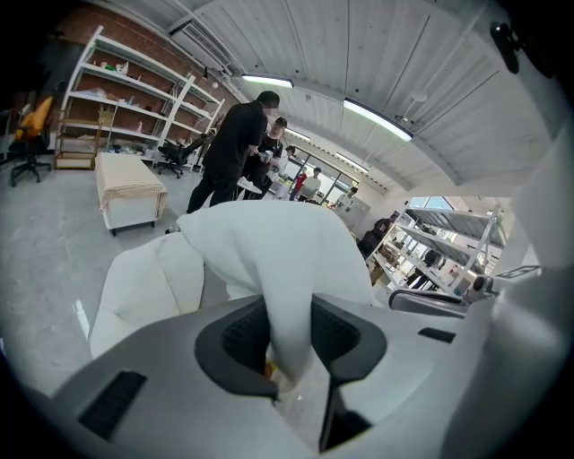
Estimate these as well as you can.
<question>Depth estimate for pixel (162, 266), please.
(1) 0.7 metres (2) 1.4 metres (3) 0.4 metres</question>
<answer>(3) 0.4 metres</answer>
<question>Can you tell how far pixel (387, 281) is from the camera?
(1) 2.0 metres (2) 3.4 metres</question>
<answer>(1) 2.0 metres</answer>
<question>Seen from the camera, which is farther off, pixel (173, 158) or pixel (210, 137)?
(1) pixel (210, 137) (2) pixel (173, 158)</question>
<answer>(1) pixel (210, 137)</answer>
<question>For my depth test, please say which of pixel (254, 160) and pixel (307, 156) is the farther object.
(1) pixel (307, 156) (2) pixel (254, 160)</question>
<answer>(1) pixel (307, 156)</answer>
